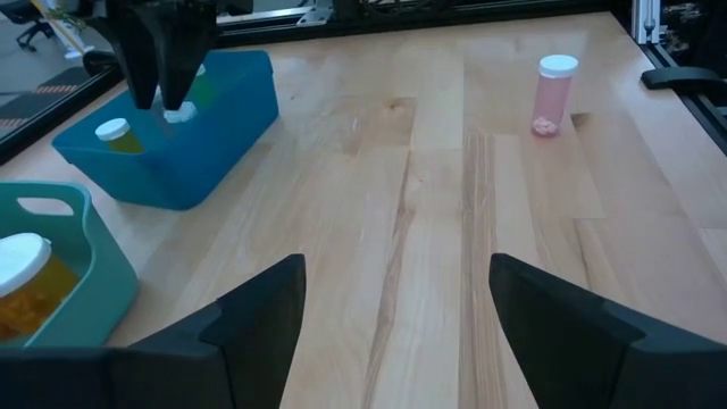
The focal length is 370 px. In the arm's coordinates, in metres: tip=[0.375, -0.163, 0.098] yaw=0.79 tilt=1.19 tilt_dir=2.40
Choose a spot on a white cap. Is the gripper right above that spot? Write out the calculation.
White cap: at (24, 248)
Going straight down, the gripper lands at: (412, 404)
Gap right in the picture ≈ -0.210 m
Gap up in the picture ≈ 0.069 m
Picture right, in the arm's axes = (cos(yaw), sin(yaw)) = (cos(0.79), sin(0.79)) = (0.704, 0.710)
Picture up, in the arm's axes = (-sin(yaw), cos(yaw)) = (-0.710, 0.704)
Move = gap right · picture right + gap up · picture up = -0.210 · (0.704, 0.710) + 0.069 · (-0.710, 0.704) = (-0.197, -0.101) m
New position = tip + move = (0.375, -0.163) + (-0.197, -0.101) = (0.178, -0.264) m
Distance to move = √((-0.197)² + (-0.101)²) = 0.221 m
Lined up (within 0.02 m)? 0.221 ≥ 0.02, so no
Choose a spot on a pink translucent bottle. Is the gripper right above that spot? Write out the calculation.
Pink translucent bottle: at (559, 66)
Going straight down, the gripper lands at: (412, 404)
Gap right in the picture ≈ 0.132 m
Gap up in the picture ≈ 0.205 m
Picture right, in the arm's axes = (cos(yaw), sin(yaw)) = (cos(0.79), sin(0.79)) = (0.704, 0.710)
Picture up, in the arm's axes = (-sin(yaw), cos(yaw)) = (-0.710, 0.704)
Move = gap right · picture right + gap up · picture up = 0.132 · (0.704, 0.710) + 0.205 · (-0.710, 0.704) = (-0.053, 0.238) m
New position = tip + move = (0.375, -0.163) + (-0.053, 0.238) = (0.322, 0.075) m
Distance to move = √((-0.053)² + 0.238²) = 0.244 m
Lined up (within 0.02 m)? 0.244 ≥ 0.02, so no
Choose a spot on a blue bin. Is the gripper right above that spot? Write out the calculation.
Blue bin: at (165, 177)
Going straight down, the gripper lands at: (412, 404)
Gap right in the picture ≈ -0.178 m
Gap up in the picture ≈ 0.161 m
Picture right, in the arm's axes = (cos(yaw), sin(yaw)) = (cos(0.79), sin(0.79)) = (0.704, 0.710)
Picture up, in the arm's axes = (-sin(yaw), cos(yaw)) = (-0.710, 0.704)
Move = gap right · picture right + gap up · picture up = -0.178 · (0.704, 0.710) + 0.161 · (-0.710, 0.704) = (-0.240, -0.013) m
New position = tip + move = (0.375, -0.163) + (-0.240, -0.013) = (0.135, -0.176) m
Distance to move = √((-0.240)² + (-0.013)²) = 0.240 m
Lined up (within 0.02 m)? 0.240 ≥ 0.02, so no
